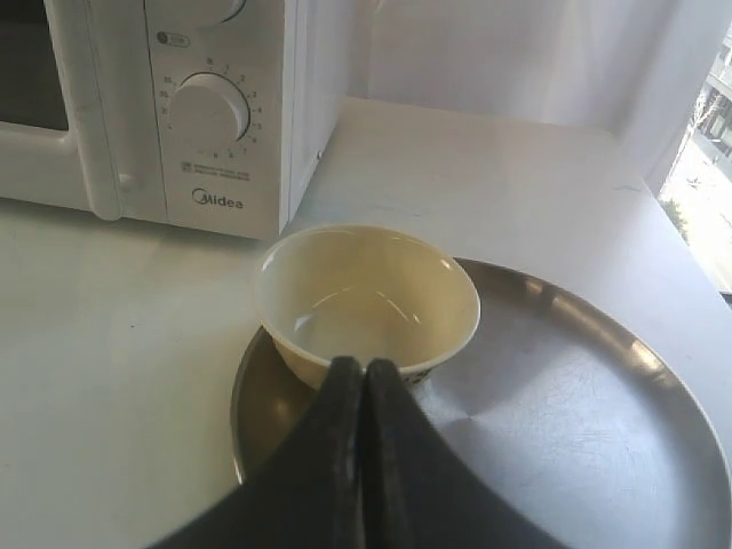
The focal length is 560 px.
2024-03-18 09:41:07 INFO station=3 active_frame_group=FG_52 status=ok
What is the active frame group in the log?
It is FG_52.
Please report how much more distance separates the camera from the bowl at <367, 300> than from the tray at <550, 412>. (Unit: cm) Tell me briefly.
5.2 cm farther.
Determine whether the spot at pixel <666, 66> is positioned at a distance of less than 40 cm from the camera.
no
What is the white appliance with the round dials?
It is a Midea microwave oven.
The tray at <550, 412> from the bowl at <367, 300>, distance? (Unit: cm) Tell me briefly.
Close to 12.6 cm.
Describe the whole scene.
A cream-coloured bowl sits on a large round metal tray on a pale surface. A white microwave with round dials stands behind it on the left, and bright daylight comes in at the right. Dark gripper fingers reach in from the bottom edge.
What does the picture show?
A dark gripper is in front of a cream bowl on a round metal tray, with a white microwave nearby.
